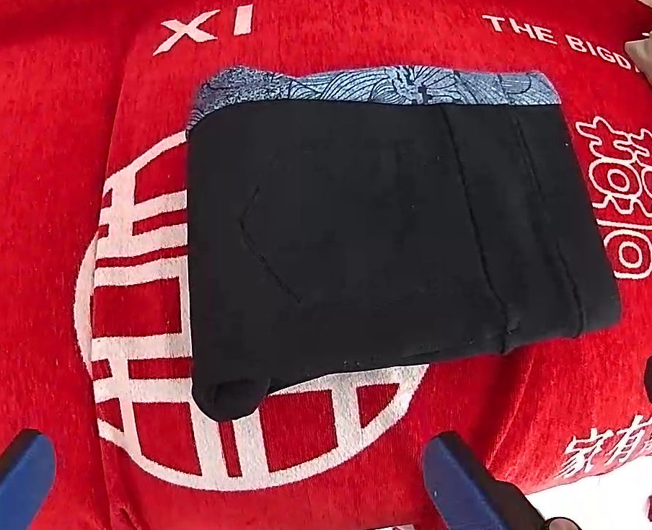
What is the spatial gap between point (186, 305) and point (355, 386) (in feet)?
0.430

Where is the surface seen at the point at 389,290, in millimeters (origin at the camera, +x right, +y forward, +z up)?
(35, 245, -13)

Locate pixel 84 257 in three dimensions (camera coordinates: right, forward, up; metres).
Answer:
(-0.193, 0.323, 0.009)

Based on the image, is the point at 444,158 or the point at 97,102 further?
the point at 97,102

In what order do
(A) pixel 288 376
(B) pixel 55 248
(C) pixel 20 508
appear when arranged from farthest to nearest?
(B) pixel 55 248 → (A) pixel 288 376 → (C) pixel 20 508

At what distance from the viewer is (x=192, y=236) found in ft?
0.802

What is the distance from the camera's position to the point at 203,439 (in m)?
0.288

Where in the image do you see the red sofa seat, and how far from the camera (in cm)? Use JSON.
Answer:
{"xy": [3, 332], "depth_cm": 28.2}

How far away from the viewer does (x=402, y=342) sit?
0.783ft

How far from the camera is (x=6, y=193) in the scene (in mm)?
315

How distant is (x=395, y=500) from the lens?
30.3 cm

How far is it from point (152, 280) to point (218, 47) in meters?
0.231

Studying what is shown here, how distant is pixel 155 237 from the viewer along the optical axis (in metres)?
0.324

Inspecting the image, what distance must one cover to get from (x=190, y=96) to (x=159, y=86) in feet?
0.136

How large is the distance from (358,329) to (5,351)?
27.0 cm

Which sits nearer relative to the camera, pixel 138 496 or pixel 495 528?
pixel 495 528

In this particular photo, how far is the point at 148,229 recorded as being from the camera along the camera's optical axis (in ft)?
1.073

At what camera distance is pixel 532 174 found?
277 millimetres
